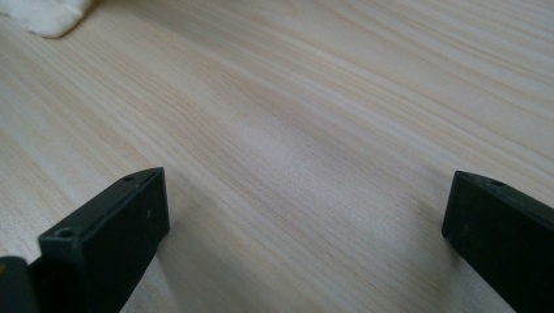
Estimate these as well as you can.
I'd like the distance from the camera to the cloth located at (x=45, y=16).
5.7 inches
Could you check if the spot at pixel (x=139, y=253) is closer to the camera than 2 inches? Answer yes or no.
no
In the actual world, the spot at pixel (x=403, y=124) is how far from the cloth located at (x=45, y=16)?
7.2 inches
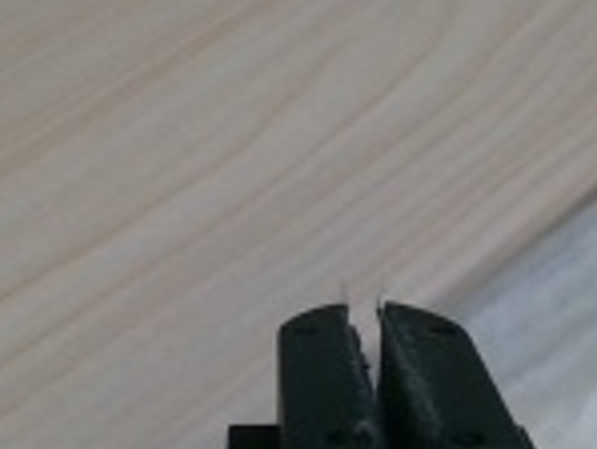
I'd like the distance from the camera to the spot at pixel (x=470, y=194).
8.5 inches
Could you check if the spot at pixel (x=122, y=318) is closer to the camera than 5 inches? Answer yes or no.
no
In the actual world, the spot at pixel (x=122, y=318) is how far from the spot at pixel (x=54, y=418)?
1.1 inches
